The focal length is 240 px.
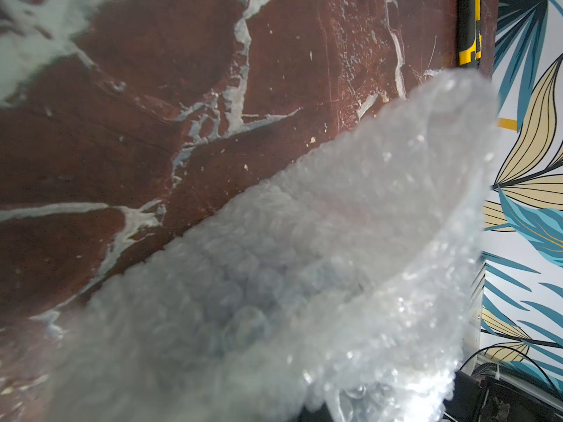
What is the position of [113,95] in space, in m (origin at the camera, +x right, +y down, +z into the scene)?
(-0.070, -0.046, 0.102)

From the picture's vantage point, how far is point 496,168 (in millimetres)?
471

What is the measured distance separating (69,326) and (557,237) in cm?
70.2

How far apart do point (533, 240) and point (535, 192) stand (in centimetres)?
9.8

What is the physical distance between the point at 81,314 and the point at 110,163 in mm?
63

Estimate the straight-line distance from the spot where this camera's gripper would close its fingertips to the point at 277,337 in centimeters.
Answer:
3.8

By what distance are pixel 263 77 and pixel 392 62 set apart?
146 mm

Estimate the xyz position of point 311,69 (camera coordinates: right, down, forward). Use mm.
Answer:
(21, -90, 161)

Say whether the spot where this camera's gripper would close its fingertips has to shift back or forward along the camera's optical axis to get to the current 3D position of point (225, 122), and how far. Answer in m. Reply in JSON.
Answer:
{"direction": "forward", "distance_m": 0.036}

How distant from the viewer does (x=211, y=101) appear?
0.12 m

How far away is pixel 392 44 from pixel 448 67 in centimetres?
13.0

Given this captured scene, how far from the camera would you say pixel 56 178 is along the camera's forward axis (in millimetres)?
96

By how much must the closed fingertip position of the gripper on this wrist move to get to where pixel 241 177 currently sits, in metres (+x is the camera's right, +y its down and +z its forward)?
(-0.027, -0.069, 0.047)

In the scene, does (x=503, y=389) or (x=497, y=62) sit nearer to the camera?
(x=503, y=389)

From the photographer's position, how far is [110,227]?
4.27 inches

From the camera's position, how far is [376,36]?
19.5 centimetres

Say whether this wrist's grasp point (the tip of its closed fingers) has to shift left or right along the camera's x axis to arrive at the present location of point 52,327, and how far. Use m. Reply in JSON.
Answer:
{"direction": "left", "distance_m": 0.099}

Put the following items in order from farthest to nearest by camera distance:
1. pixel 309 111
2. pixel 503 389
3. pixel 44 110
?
pixel 503 389
pixel 309 111
pixel 44 110

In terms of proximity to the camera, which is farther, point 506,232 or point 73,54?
point 506,232

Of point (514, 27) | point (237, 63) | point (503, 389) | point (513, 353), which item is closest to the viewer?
point (237, 63)

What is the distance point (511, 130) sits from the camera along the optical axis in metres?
0.43

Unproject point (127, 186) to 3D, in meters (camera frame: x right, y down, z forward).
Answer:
(-0.069, -0.010, 0.110)

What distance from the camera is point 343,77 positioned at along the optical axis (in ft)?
0.59

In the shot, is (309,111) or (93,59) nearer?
(93,59)

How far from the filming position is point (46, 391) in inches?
4.10

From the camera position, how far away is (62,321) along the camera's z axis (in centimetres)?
10.4
